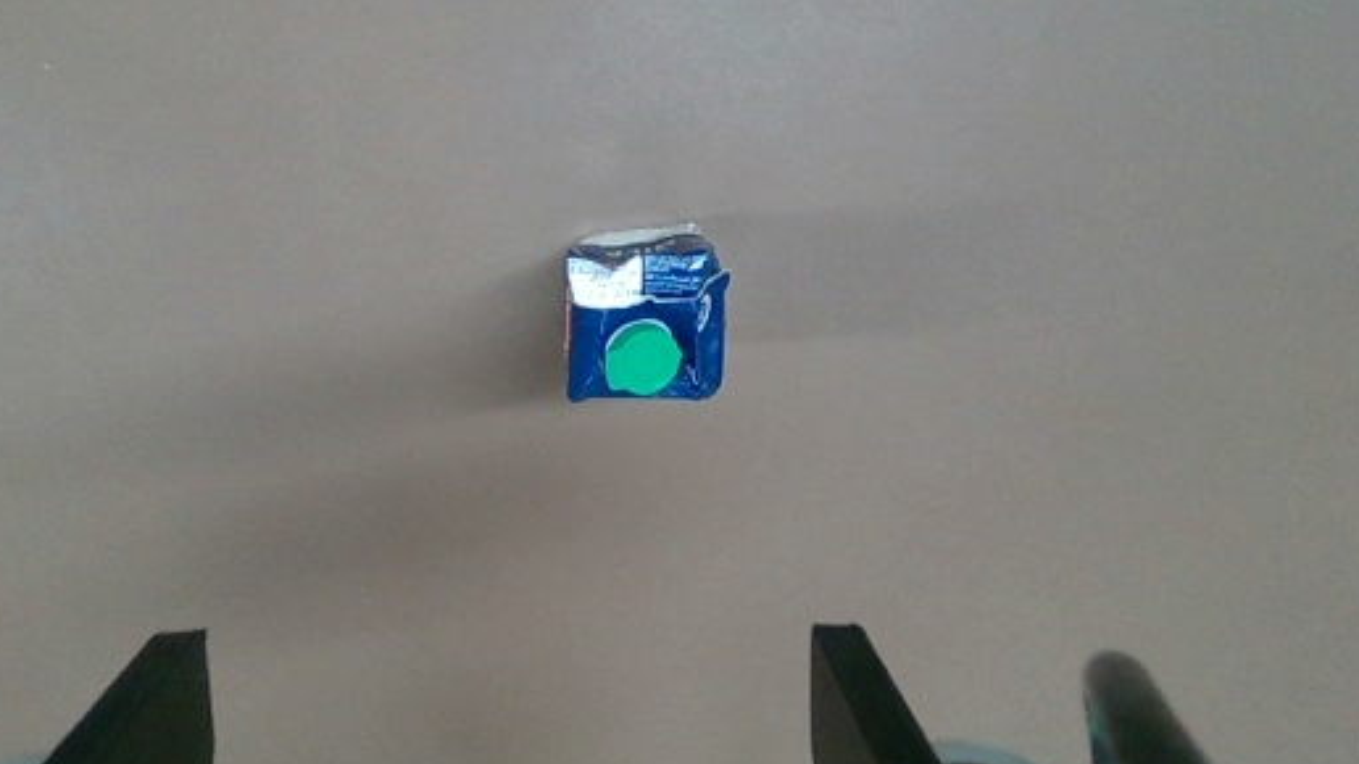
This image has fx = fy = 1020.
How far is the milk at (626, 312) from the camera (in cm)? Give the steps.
Physical size ~ 7.1 cm
Edge pixels: (567, 312), (722, 312)
Size in the image = 722 - 567 = 155 px
Depth = focal length * physical size / size in the image = 1020 * 7.1 / 155 = 46.7 cm
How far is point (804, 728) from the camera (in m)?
0.677
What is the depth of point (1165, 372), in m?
0.644
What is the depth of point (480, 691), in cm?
68.0
